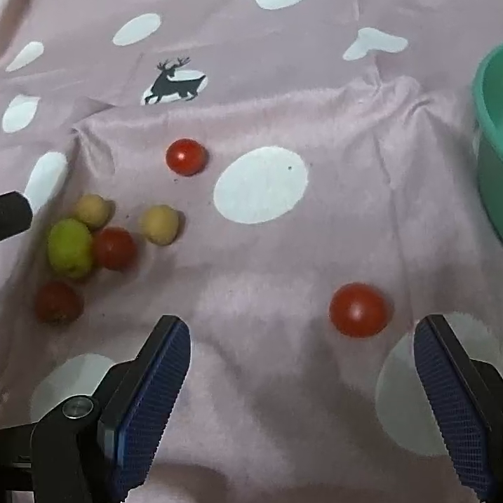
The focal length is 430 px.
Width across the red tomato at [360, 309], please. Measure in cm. 3.1 cm
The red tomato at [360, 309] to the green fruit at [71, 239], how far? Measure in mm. 188 mm
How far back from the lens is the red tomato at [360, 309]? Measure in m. 0.208 m
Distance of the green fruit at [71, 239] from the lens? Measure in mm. 254 mm
